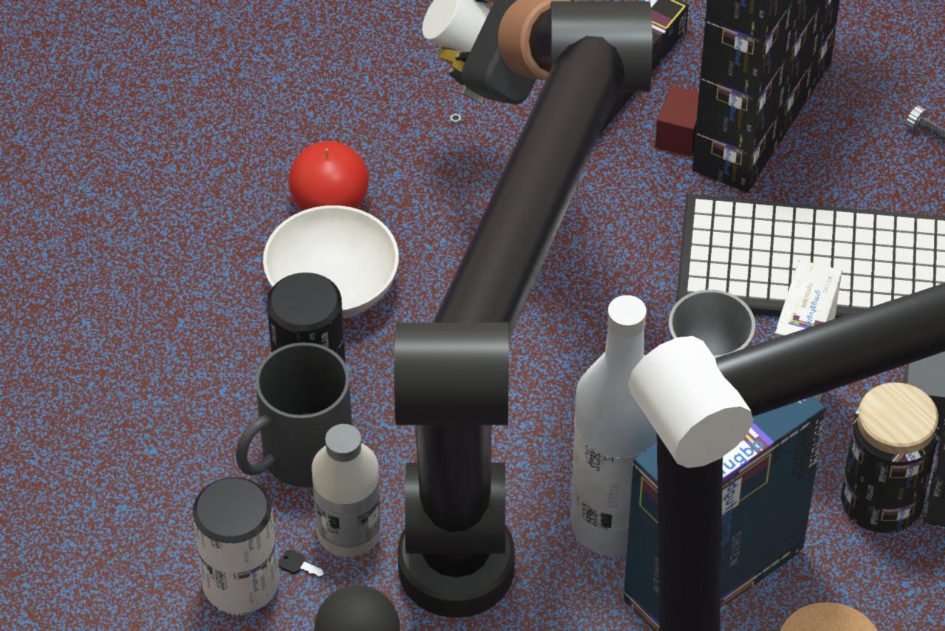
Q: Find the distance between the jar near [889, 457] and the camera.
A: 2.48 m
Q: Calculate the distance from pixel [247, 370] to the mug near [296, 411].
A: 0.07 m
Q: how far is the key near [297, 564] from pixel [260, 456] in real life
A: 0.12 m
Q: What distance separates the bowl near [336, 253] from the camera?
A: 2.76 m
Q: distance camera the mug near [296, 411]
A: 2.65 m
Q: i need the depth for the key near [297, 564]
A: 2.56 m
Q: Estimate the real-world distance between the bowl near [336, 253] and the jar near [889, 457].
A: 0.58 m
